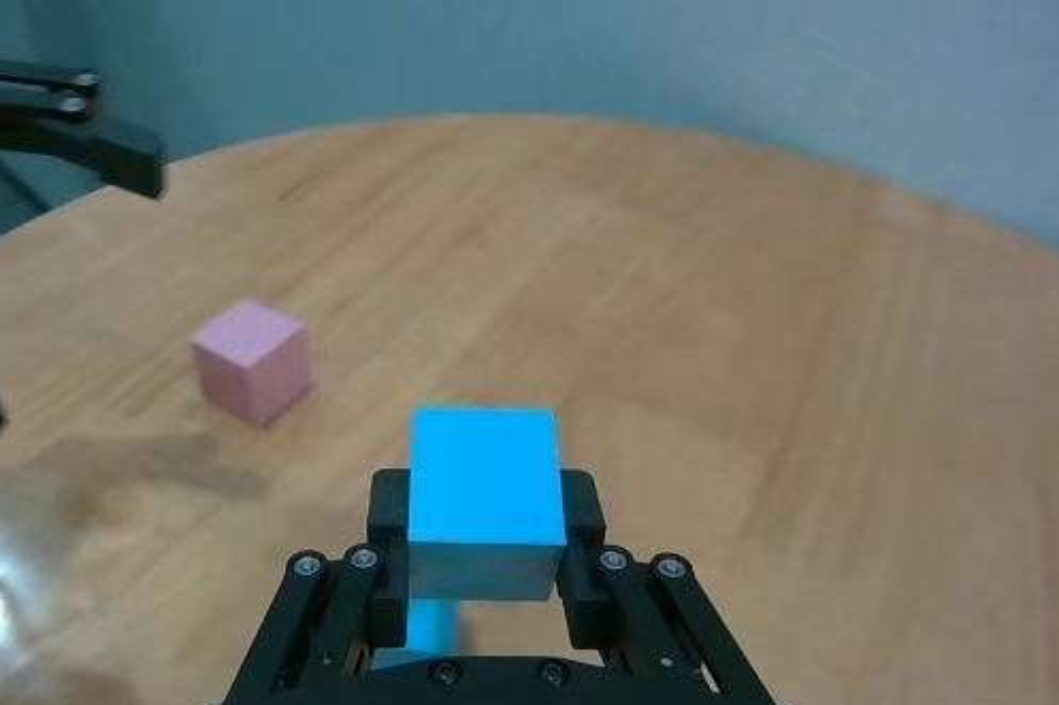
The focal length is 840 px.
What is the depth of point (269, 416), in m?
0.315
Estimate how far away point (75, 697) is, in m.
0.230
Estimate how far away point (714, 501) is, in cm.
28.3
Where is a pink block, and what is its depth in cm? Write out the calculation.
Location: (252, 363)
Endpoints: (209, 397), (297, 322)
Size in pixels = √((297 − 209)² + (397 − 322)²) = 116 px
Physical size ≈ 4.4 cm
Depth = focal length × physical size / size in pixels = 840 × 4.4 / 116 = 31.9 cm
